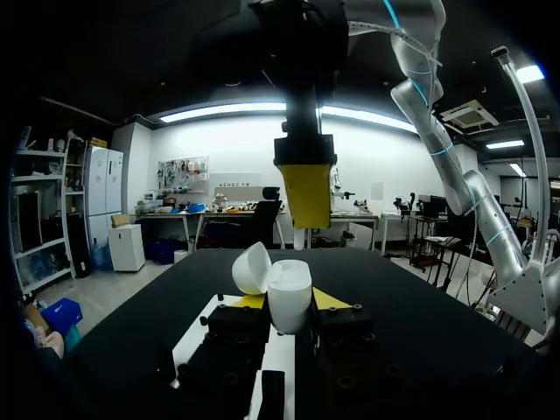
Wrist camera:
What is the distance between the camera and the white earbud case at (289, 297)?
approximately 0.09 m
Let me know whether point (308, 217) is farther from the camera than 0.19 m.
no
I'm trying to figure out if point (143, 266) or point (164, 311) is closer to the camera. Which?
point (164, 311)
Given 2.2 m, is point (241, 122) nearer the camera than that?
no
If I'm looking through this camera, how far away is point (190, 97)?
approximately 2.33 m
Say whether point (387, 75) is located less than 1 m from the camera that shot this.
no
